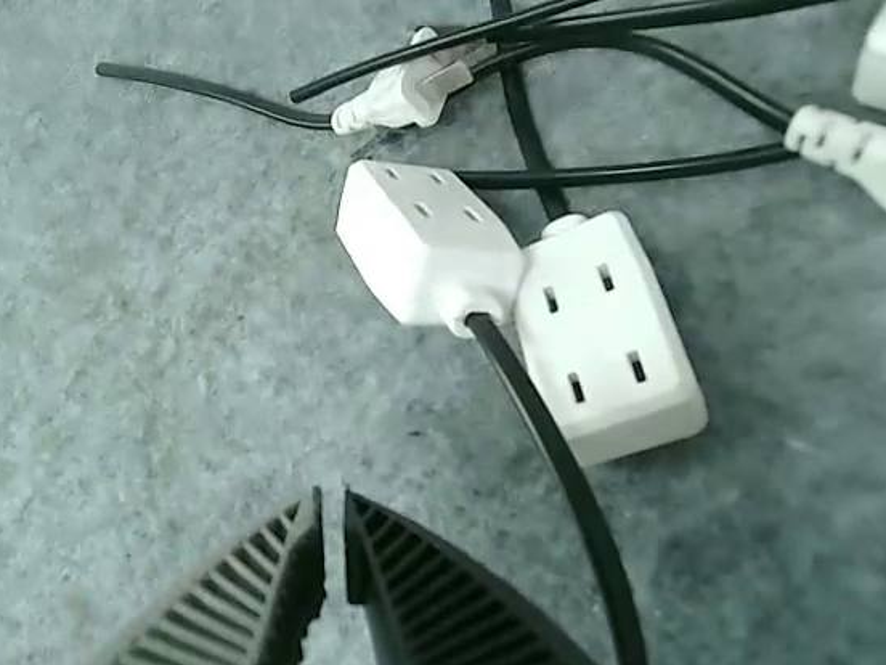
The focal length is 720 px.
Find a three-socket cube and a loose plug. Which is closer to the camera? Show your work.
Three-socket cube: pixel (426, 241), depth: about 15.2 cm
Loose plug: pixel (402, 100), depth: about 19.3 cm
Depths: 15.2 < 19.3
Answer: three-socket cube
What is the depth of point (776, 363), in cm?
14.9
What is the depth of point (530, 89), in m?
0.19
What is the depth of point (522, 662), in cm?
8.6
